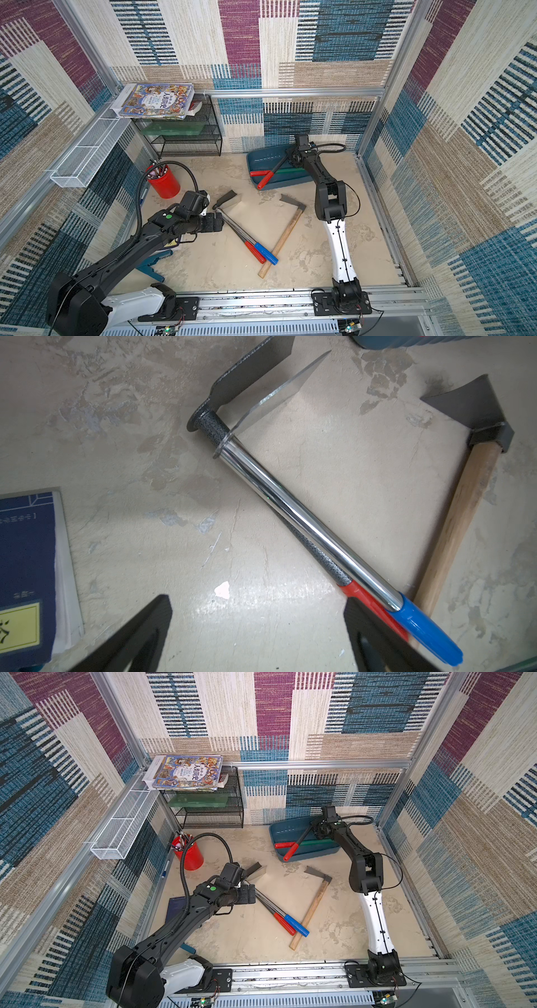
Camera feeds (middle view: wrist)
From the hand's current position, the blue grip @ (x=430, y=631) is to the right.
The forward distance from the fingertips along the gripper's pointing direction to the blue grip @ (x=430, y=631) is 0.057m.
